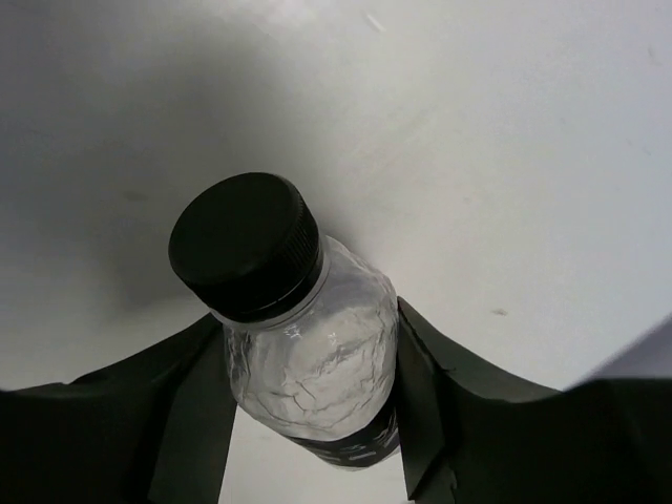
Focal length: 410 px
Comparing the spot at (x=396, y=35) with the spot at (x=266, y=362), the object at greater depth is the spot at (x=396, y=35).
Comparing the spot at (x=459, y=328) with the spot at (x=384, y=187), the object at greater depth is the spot at (x=459, y=328).
Comparing the spot at (x=637, y=96) with the spot at (x=88, y=138), the object at greater depth is the spot at (x=637, y=96).
The camera sees the spot at (x=151, y=98) at a depth of 110 mm.
The distance separating the spot at (x=637, y=96) and the spot at (x=88, y=138) is roughly 208 mm.
Measured in 3D, the distance from the spot at (x=384, y=187) to the spot at (x=396, y=35) is 51 mm.
